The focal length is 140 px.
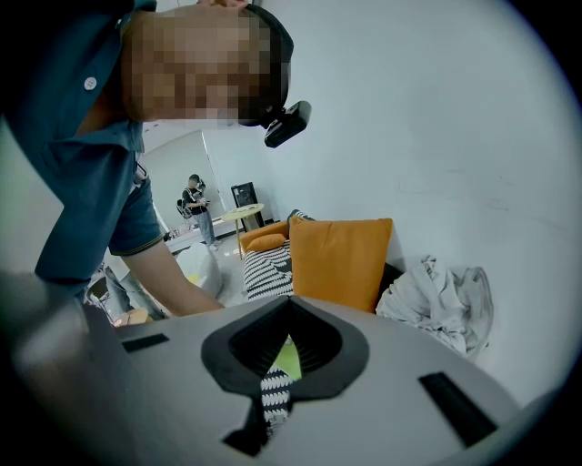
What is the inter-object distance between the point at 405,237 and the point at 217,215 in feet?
10.473

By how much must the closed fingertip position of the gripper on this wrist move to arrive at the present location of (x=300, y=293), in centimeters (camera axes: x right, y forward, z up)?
(3.7, 36.7, -18.7)

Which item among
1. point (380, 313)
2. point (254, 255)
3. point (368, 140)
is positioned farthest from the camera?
point (254, 255)

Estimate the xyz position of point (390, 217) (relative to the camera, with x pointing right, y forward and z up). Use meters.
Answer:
(0.320, 0.389, 0.036)

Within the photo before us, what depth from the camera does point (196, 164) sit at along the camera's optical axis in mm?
2438

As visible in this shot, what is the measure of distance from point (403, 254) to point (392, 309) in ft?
0.680

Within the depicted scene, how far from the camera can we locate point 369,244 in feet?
1.297

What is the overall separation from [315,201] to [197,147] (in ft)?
9.943

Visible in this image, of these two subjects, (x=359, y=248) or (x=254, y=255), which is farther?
(x=254, y=255)

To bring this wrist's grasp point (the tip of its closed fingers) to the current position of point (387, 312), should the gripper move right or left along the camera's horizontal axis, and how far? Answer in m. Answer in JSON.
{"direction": "right", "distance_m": 0.235}

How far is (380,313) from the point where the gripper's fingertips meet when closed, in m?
0.324

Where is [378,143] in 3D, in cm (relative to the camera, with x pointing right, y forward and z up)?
(26.3, 33.6, 25.8)

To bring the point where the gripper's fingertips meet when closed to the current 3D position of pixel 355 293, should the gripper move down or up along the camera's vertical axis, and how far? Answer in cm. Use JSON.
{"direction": "down", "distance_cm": 15.8}

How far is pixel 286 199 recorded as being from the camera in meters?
1.683

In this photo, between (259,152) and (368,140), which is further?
(259,152)

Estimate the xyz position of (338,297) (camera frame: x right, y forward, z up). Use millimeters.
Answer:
(155, 414, -230)

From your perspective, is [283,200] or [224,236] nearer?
[283,200]

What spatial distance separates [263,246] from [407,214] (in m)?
1.081

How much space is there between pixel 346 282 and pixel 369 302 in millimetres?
106

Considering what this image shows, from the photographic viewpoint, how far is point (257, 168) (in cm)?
273.4

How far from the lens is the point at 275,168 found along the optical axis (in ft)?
5.923

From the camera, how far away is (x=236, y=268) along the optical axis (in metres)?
1.673

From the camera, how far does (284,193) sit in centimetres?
173.1

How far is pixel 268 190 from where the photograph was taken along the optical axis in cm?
293.2

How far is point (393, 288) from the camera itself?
28.5cm

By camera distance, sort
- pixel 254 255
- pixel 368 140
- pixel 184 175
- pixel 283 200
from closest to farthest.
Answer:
pixel 368 140 → pixel 254 255 → pixel 283 200 → pixel 184 175

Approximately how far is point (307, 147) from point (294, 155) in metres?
0.278
